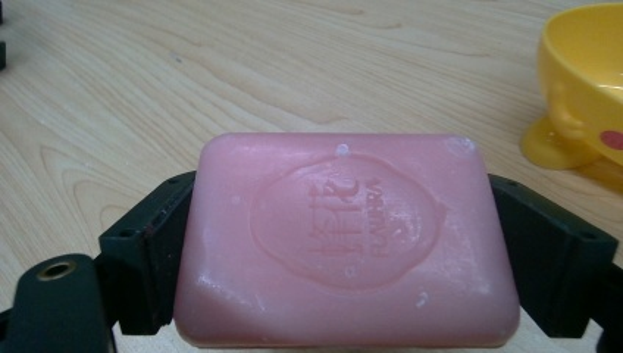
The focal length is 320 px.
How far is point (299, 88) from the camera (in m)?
0.211
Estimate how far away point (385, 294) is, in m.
0.066
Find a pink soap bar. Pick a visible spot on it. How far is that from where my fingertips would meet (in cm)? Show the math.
Where the fingertips would meet: at (336, 201), depth: about 11.2 cm
Pink soap bar: at (341, 240), depth: about 7.0 cm
Ahead = object depth - fingertip depth = 7.0 - 11.2 = -4.2 cm
Right of the fingertips: about -0.2 cm
Down from the fingertips: about 0.6 cm
Straight-line distance = sqrt(ahead^2 + right^2 + down^2) = sqrt((-4.2)^2 + (-0.2)^2 + 0.6^2) = 4.2 cm
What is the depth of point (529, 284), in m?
0.075
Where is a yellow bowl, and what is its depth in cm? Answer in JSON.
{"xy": [588, 81], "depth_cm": 11.7}
